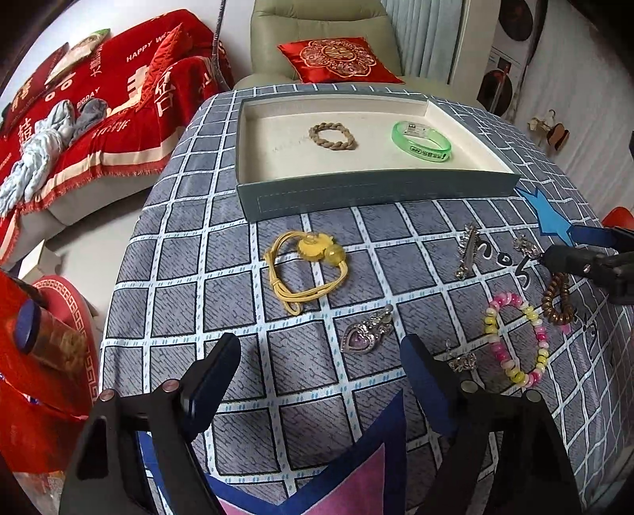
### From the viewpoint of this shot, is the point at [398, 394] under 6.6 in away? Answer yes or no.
yes

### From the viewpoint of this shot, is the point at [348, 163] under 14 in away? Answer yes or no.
yes

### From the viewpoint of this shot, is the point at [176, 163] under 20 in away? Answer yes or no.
yes

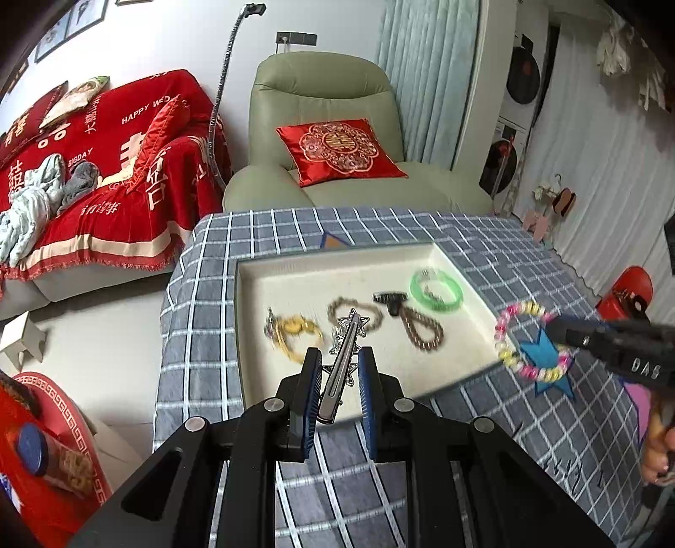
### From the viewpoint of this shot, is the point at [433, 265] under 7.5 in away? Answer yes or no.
no

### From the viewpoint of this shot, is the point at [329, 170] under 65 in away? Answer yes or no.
yes

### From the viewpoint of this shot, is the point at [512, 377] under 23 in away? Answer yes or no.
yes

